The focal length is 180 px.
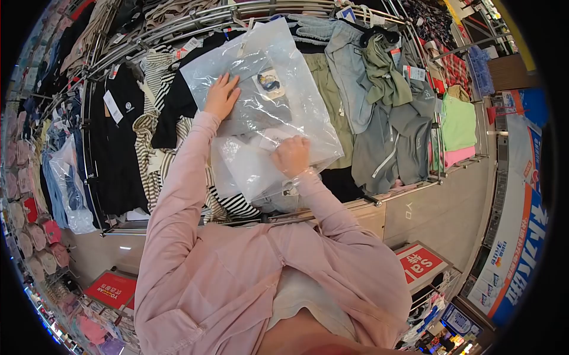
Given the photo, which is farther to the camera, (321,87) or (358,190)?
(358,190)

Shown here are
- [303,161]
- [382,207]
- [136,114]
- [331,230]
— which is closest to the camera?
[331,230]

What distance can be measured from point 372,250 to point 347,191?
0.36m

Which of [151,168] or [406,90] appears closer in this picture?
[406,90]

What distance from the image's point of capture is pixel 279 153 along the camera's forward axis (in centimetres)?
45.9

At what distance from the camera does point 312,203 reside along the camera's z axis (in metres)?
0.46

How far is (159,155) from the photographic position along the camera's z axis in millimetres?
519

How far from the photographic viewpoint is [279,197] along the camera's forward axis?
594 millimetres

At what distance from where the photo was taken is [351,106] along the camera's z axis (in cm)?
55.4

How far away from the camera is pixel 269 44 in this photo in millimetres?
423

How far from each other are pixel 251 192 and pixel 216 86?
1.015 ft

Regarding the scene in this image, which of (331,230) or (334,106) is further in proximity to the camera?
(334,106)

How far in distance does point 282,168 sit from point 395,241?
1.85 metres

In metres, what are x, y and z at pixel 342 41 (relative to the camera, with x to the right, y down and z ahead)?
(0.227, -0.424, 0.473)

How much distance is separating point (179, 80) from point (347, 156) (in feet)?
2.00

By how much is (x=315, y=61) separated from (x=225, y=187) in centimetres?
48.9

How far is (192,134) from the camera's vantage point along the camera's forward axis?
349mm

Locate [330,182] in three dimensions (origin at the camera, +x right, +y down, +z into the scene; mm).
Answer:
(197, 54, 623)

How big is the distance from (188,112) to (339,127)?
1.625 feet

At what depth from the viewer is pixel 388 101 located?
18.94 inches

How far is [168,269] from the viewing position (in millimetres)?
195

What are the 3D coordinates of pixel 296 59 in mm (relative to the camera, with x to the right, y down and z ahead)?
(58, -295, 432)

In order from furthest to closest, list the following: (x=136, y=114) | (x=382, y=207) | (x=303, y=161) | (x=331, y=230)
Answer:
(x=382, y=207) → (x=136, y=114) → (x=303, y=161) → (x=331, y=230)
